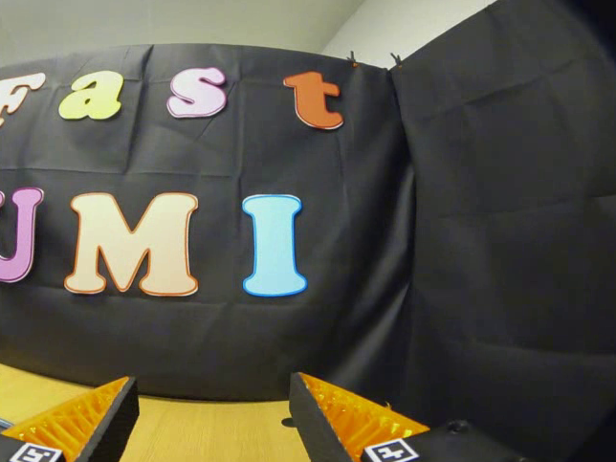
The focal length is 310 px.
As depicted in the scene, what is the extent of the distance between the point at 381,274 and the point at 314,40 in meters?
2.030

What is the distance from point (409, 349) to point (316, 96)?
0.974 metres

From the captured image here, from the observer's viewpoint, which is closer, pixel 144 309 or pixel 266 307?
pixel 144 309

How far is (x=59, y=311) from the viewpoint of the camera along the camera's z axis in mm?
571

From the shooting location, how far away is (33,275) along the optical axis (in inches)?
21.92

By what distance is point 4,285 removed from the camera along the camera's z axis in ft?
1.679

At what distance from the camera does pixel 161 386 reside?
2.101ft

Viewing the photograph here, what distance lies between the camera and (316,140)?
3.015ft

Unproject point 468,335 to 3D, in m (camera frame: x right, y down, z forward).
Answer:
(0.470, 0.305, 0.727)

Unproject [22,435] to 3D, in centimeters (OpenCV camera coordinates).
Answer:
(-9.0, 8.4, 4.6)

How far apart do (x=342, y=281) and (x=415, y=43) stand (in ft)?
4.014

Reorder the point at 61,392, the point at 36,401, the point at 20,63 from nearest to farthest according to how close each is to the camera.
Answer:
the point at 36,401 < the point at 61,392 < the point at 20,63

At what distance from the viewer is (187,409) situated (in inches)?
23.72

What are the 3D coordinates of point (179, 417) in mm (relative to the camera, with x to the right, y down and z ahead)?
(-269, 509, 555)

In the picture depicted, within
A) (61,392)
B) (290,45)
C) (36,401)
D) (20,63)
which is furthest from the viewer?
(290,45)

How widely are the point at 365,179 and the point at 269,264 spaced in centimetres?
42.2

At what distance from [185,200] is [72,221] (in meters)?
0.320

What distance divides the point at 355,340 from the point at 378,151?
0.670 metres

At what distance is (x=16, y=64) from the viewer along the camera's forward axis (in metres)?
0.611

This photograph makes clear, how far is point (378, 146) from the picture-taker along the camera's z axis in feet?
3.237

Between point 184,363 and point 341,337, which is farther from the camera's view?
point 341,337

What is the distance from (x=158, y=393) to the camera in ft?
2.082
